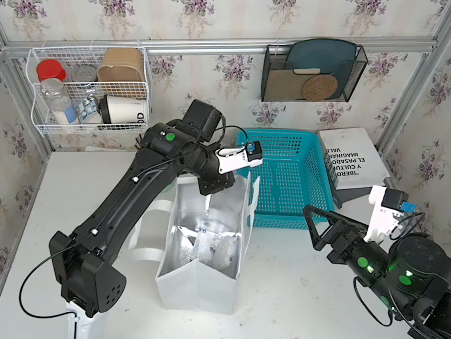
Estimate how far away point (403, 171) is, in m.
1.167
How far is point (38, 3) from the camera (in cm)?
89.7
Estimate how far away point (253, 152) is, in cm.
68.0
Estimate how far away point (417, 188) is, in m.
1.091
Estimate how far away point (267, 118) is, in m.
1.193
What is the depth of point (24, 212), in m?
1.111
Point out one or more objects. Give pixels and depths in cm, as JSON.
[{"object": "red lid jar", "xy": [47, 68], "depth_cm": 94.0}, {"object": "teal plate in organizer", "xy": [325, 57], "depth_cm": 94.5}, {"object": "clear plastic bottle", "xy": [57, 102], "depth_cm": 93.3}, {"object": "round cork coaster", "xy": [315, 88], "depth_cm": 99.3}]
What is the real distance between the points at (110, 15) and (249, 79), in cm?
43.6
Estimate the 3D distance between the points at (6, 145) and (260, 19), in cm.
81.0
